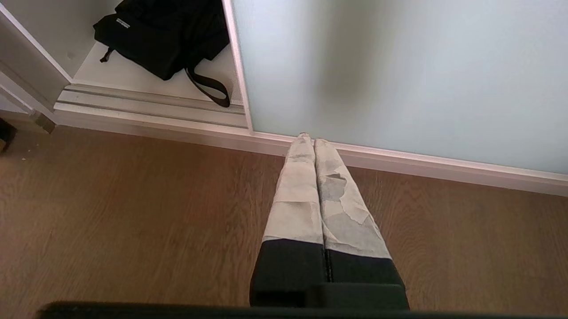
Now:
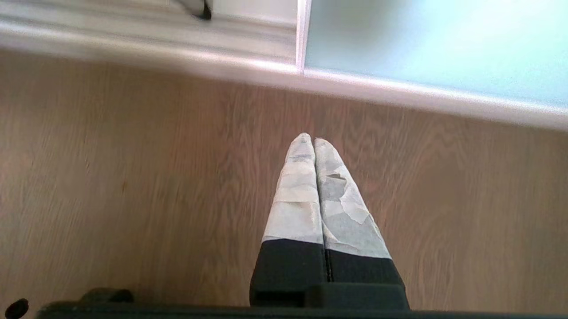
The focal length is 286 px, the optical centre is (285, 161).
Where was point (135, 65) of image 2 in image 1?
[165, 139]
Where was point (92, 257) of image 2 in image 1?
[99, 301]
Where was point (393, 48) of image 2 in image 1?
[358, 117]
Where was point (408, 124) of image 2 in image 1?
[381, 183]
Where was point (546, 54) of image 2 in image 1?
[456, 117]
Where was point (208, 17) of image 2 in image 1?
[228, 105]
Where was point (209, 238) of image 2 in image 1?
[212, 282]
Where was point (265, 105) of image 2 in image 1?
[266, 169]
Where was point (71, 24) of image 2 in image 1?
[125, 108]
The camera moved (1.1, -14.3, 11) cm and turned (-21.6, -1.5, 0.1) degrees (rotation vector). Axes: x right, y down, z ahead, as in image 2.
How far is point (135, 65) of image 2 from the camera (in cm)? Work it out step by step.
Match in image 1: (165, 139)
Lens distortion: small
Corrected for the turn = (165, 139) rotated by (21.6, 1.5, -0.1) degrees = (161, 23)
Parallax in y = 23 - 65 = -42 px
Pixels from centre = 23 - 161 = -138 px
Depth = (focal length * move down - pixels from centre * move ahead) / parallax = (286 * (-14.3) - (-138) * 11) / (-42) = (-4089.8 - (-1518)) / (-42) = -2571.8 / (-42) = 61.2 cm
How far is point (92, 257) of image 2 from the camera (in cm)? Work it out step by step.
Match in image 1: (99, 301)
Lens distortion: small
Corrected for the turn = (99, 301) rotated by (21.6, 1.5, -0.1) degrees = (127, 183)
Parallax in y = 183 - 257 = -74 px
Pixels from centre = 183 - 161 = 22 px
Depth = (focal length * move down - pixels from centre * move ahead) / parallax = (286 * (-14.3) - 22 * 11) / (-74) = (-4089.8 - 242) / (-74) = -4331.8 / (-74) = 58.5 cm
